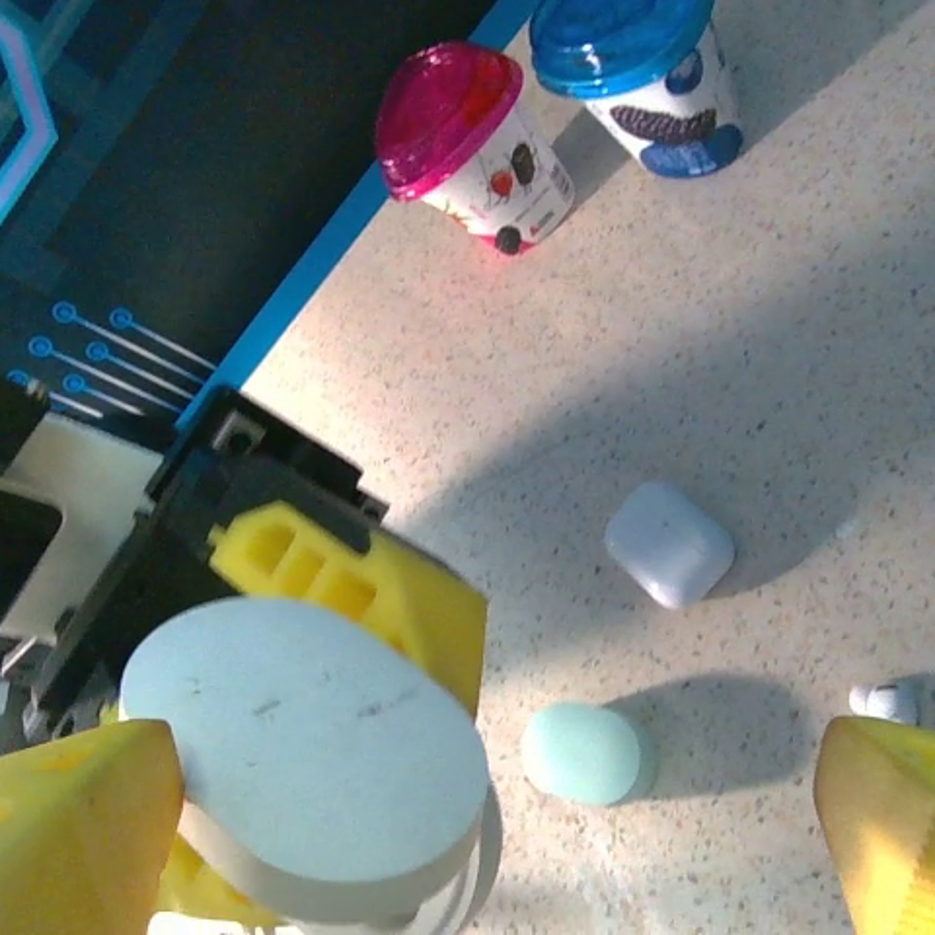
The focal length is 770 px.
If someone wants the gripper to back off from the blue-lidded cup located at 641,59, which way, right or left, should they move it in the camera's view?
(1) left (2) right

(1) left

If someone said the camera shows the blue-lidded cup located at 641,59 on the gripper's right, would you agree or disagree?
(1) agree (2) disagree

(1) agree

